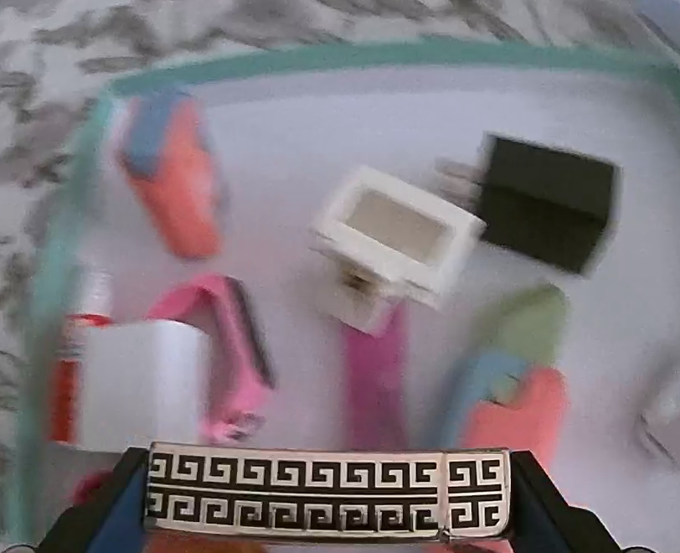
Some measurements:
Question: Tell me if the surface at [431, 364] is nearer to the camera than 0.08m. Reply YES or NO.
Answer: NO

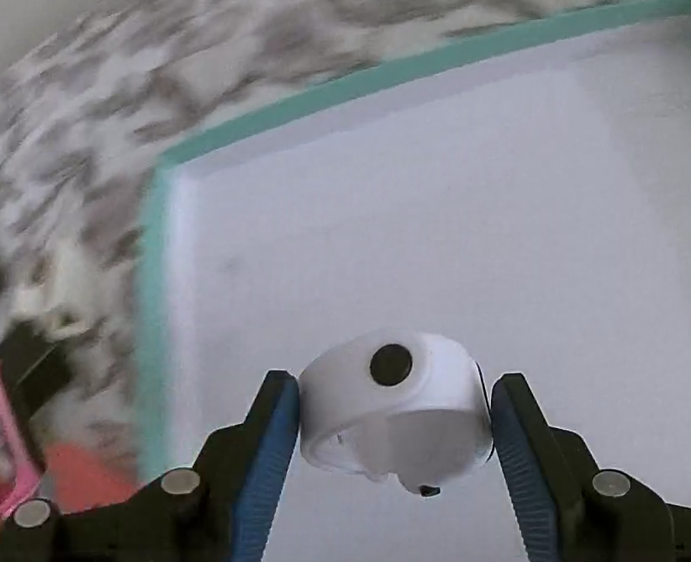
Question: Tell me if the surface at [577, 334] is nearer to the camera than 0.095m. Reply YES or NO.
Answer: NO

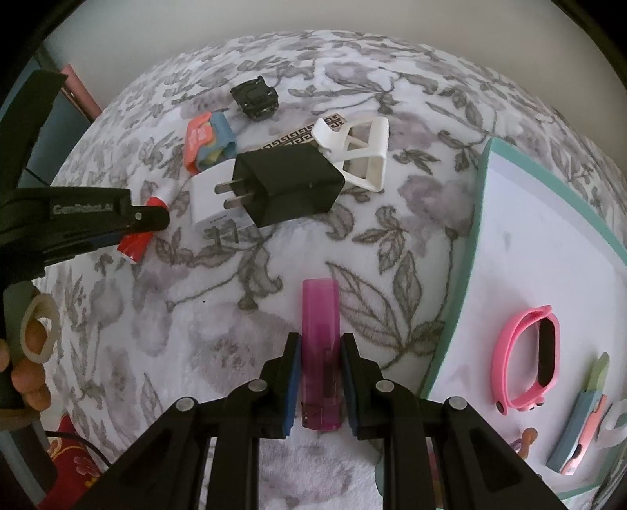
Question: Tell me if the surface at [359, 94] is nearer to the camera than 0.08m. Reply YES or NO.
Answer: NO

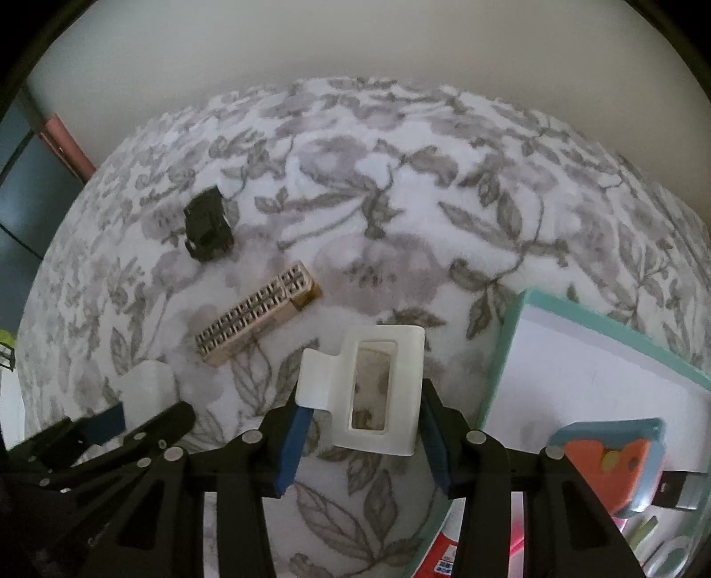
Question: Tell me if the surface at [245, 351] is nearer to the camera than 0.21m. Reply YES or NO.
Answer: YES

